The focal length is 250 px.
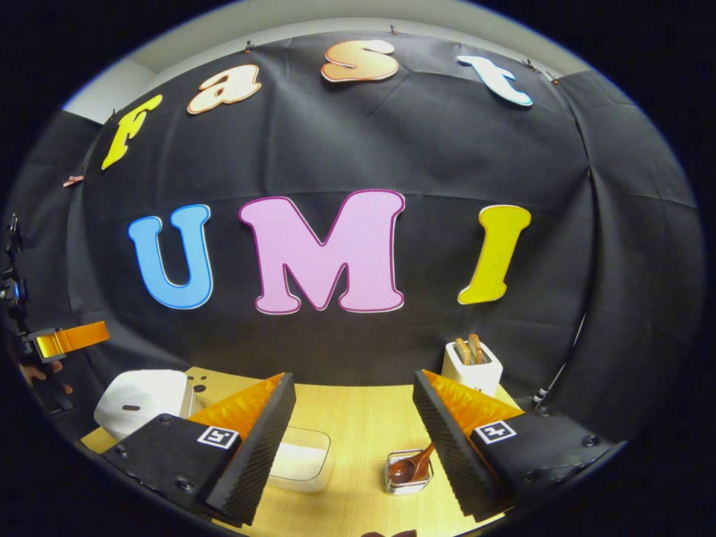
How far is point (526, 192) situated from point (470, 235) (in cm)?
22.0

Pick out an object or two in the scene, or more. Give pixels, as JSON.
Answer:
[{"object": "chopstick holder", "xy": [408, 473]}]

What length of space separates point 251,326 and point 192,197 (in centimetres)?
42.9

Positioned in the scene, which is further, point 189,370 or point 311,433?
point 189,370

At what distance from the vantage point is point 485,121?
0.433 m

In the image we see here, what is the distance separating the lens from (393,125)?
1.497ft

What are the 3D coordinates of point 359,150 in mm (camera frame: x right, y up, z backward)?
(8, 297, -470)

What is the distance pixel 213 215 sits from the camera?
49.1cm

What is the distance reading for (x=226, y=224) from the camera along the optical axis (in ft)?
1.635

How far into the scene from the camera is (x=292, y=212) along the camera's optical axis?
1.609 feet

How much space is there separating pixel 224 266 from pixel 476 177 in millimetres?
664

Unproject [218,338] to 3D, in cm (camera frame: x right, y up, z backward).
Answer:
(-42.2, -24.3, -61.0)

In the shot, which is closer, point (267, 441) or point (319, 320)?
point (267, 441)

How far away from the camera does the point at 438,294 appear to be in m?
0.578

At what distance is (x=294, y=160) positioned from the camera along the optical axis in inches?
18.51

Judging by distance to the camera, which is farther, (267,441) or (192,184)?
(192,184)

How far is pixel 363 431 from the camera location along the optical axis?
18.92 inches

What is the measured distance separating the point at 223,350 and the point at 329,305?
40.5 centimetres
